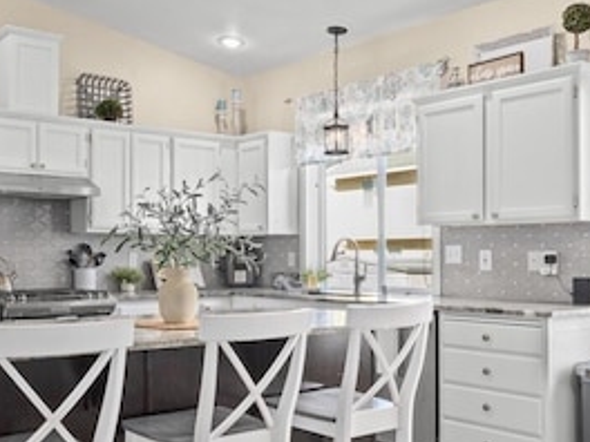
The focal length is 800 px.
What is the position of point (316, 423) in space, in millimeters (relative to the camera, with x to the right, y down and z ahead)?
(70, 724, 2834)

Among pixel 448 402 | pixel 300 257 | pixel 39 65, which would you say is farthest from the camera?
pixel 300 257

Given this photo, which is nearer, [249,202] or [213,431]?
[213,431]

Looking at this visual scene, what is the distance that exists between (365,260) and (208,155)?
1.42m

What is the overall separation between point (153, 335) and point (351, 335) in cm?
67

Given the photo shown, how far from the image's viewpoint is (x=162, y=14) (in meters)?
5.54

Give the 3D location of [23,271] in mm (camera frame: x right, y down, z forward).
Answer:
(-1865, 342, 5288)

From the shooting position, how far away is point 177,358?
114 inches

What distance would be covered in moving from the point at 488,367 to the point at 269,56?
306 centimetres

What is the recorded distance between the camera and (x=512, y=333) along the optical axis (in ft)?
13.4

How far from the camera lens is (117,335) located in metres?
2.05

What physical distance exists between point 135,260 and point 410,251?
2022mm

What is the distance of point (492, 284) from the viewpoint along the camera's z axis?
4.86 meters

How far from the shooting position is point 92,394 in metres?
2.56

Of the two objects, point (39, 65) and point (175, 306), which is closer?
point (175, 306)

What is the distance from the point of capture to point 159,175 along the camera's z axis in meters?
5.73

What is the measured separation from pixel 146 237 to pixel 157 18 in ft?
9.35

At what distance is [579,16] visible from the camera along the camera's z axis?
4357 millimetres

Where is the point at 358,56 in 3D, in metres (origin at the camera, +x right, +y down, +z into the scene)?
(0.41, -1.12, 5.76)

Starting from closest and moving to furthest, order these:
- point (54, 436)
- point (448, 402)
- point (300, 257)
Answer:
point (54, 436)
point (448, 402)
point (300, 257)

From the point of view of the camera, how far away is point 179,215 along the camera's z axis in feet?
10.1

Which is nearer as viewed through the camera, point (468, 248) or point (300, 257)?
point (468, 248)

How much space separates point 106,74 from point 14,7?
79cm
